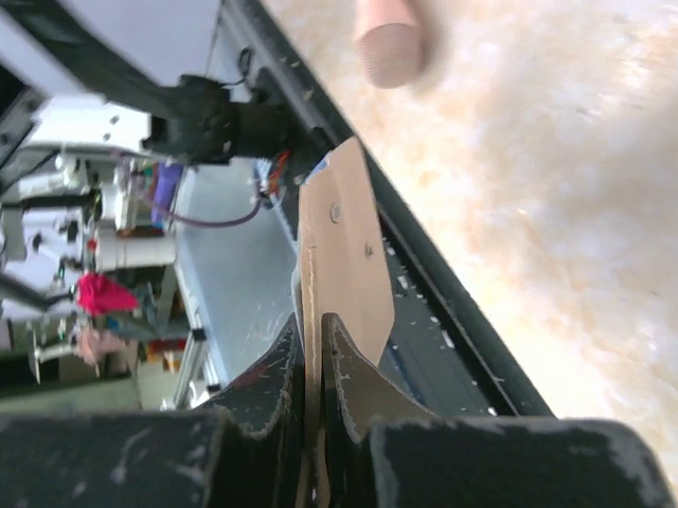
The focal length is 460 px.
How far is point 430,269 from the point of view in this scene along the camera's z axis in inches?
14.30

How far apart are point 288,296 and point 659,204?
15.97 inches

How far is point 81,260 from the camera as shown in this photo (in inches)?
113.48

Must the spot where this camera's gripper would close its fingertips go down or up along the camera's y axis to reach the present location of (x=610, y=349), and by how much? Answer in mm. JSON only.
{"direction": "down", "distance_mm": 30}

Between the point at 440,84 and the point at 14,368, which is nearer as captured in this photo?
the point at 440,84

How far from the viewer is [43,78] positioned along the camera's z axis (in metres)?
0.204

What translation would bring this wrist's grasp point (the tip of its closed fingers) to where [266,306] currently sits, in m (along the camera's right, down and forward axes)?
(-0.091, 0.049, 0.466)

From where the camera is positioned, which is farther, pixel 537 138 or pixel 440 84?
pixel 440 84

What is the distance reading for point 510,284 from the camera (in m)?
0.297

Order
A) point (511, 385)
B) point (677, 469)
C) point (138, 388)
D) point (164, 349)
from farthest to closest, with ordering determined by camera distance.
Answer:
point (138, 388)
point (164, 349)
point (511, 385)
point (677, 469)

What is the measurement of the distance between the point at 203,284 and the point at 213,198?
171 millimetres

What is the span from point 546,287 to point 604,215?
54 mm

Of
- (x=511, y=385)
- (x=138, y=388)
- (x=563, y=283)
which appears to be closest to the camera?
(x=563, y=283)

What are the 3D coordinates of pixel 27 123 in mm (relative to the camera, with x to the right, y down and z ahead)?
(-143, -60, 206)

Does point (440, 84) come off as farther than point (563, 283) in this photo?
Yes

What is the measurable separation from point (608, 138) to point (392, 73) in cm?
15.9

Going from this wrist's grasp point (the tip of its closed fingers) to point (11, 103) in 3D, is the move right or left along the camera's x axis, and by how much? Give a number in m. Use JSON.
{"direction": "left", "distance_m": 0.138}

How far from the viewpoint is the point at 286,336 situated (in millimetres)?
118

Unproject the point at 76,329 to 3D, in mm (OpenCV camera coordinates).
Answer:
(-1853, 535, 3174)

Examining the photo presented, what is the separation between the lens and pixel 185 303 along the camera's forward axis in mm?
971

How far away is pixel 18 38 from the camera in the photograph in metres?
0.189

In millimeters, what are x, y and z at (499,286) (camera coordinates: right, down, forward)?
(106, 21, 304)

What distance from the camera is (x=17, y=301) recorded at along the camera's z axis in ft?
0.539

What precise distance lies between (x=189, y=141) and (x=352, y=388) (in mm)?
419

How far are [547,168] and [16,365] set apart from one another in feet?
18.711

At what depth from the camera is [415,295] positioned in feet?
1.223

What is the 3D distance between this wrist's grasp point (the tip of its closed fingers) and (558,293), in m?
0.181
